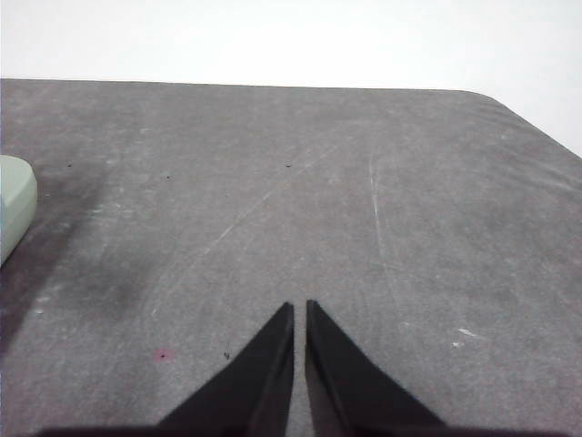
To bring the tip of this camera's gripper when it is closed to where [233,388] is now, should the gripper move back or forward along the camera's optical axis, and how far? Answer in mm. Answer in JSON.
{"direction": "back", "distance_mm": 46}

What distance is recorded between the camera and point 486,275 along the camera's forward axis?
0.323 metres

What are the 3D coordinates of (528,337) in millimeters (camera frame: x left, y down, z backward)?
(-153, 80, -274)

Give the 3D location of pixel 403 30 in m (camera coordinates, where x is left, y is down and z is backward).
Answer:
(-0.168, -0.300, -0.661)

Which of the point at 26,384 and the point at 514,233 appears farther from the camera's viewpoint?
the point at 514,233

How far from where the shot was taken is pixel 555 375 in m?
0.250

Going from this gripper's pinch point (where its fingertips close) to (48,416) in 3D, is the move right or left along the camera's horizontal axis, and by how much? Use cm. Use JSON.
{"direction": "left", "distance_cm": 12.8}

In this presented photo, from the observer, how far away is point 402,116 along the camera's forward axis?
2.011ft

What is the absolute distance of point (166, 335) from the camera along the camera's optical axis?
0.255m

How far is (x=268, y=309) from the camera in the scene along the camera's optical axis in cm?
27.9

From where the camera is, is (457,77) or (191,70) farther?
(457,77)

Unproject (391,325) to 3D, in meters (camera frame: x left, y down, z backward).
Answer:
(-0.062, 0.072, -0.274)

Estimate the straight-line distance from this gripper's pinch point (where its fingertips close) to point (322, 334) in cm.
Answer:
2.5

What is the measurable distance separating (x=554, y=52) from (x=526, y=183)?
15.23 inches

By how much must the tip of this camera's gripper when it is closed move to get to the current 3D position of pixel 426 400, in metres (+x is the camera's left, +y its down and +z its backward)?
(-0.070, 0.073, -0.108)

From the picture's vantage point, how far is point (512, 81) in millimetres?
719

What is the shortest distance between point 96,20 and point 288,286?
54.9cm

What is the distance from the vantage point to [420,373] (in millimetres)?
245

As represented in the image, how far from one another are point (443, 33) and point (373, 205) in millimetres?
426

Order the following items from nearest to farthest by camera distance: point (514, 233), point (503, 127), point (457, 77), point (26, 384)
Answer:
point (26, 384) < point (514, 233) < point (503, 127) < point (457, 77)

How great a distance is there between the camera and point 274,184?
1.372ft

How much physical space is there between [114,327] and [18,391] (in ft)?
0.188

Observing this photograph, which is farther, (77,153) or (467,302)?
(77,153)

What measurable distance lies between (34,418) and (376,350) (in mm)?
190

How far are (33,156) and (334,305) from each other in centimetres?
35.9

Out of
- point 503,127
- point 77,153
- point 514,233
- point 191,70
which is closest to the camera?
point 514,233

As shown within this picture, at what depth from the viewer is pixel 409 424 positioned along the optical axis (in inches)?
2.59
